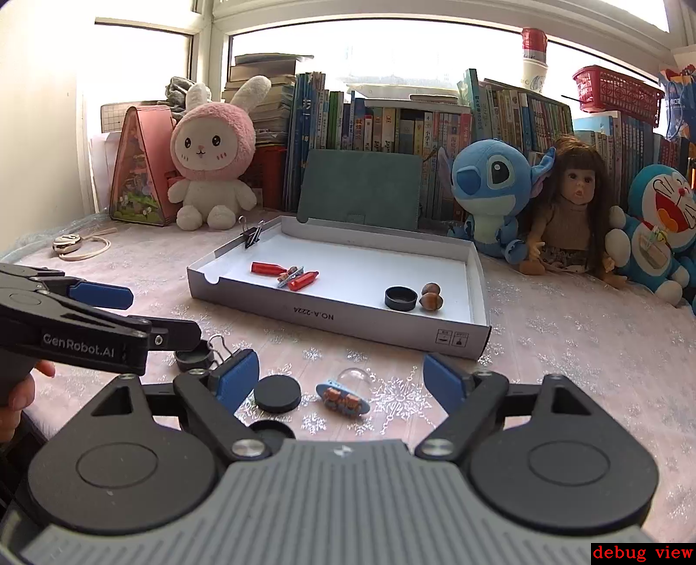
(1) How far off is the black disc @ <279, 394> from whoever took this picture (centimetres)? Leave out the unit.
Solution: 20.9
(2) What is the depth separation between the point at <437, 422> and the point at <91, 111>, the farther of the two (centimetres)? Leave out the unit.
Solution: 29.7
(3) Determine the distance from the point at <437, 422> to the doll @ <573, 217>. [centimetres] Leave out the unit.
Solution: 43.3
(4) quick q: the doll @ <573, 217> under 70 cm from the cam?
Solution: yep
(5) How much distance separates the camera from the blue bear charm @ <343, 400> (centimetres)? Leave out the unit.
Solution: 20.3
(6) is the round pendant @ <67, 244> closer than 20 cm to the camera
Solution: nope
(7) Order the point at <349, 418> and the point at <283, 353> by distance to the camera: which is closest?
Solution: point at <349, 418>
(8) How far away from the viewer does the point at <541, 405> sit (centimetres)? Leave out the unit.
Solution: 6.8
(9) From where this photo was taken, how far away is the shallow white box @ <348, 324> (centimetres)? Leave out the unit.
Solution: 27.7
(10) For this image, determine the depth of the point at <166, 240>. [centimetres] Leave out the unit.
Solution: 48.0
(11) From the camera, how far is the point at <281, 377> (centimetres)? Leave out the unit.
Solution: 22.5
